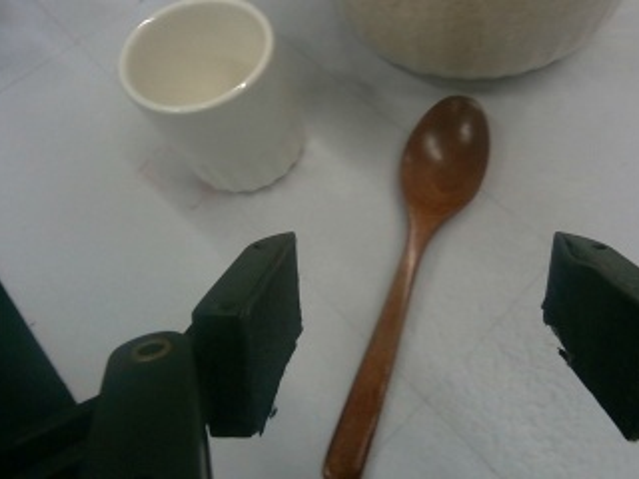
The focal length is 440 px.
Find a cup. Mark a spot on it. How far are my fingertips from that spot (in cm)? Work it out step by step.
Where the fingertips would meet: at (419, 264), depth ≈ 11.2 cm
Cup: at (204, 82), depth ≈ 21.6 cm
Forward = object depth - fingertip depth = 21.6 - 11.2 = 10.4 cm
Right of the fingertips ≈ -9.9 cm
Down from the fingertips ≈ -8.5 cm
Distance = √(forward² + right² + down²) = √(10.4² + (-9.9)² + (-8.5)²) = 16.7 cm
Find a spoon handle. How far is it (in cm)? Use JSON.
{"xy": [352, 444], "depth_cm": 17.5}
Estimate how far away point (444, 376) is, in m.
0.18
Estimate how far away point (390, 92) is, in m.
0.24
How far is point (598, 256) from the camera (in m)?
0.09
